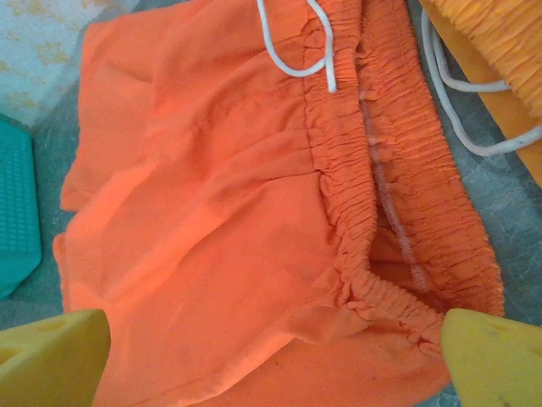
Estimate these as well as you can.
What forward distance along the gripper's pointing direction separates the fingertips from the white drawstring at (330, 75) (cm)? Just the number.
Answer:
19.3
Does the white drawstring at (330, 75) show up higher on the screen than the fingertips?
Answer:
yes
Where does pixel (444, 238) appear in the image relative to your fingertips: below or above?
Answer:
above
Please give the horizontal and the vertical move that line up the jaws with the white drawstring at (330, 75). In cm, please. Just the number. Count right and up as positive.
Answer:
+4.1, +4.9
